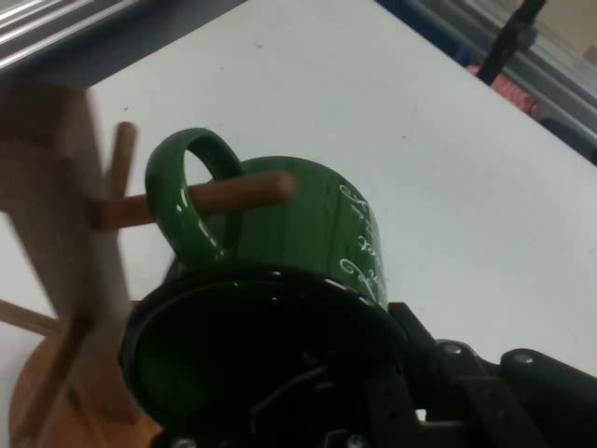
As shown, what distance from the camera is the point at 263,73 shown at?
1.941ft

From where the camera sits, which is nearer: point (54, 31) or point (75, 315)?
point (75, 315)

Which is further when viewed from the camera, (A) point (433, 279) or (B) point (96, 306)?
(A) point (433, 279)

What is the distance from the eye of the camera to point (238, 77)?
0.582 meters

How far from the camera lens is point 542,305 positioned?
51.6 cm

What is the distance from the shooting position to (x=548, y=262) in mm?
540

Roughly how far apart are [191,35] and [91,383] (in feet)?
1.331

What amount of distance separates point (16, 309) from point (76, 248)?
0.119 meters

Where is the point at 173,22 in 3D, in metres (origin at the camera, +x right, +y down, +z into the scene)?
(-0.156, -0.249, 0.706)

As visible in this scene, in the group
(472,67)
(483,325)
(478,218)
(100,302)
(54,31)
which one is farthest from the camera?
(472,67)

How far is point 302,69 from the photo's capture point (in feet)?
1.983

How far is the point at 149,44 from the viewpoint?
0.693m

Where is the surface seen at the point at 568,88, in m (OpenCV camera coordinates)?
(0.362, -0.182, 0.766)

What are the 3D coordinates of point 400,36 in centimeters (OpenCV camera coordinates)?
(11.8, -21.7, 65.9)

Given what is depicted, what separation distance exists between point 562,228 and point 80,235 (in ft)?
1.689

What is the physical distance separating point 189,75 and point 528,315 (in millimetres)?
396

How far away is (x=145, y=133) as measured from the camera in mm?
527

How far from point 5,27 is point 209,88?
0.696 feet

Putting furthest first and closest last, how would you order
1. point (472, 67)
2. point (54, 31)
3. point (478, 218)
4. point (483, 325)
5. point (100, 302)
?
point (472, 67) > point (54, 31) > point (478, 218) > point (483, 325) > point (100, 302)

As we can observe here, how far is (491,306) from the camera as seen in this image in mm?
505

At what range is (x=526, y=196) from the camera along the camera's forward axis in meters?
0.576

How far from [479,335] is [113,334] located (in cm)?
34.3

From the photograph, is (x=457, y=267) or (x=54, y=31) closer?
(x=457, y=267)
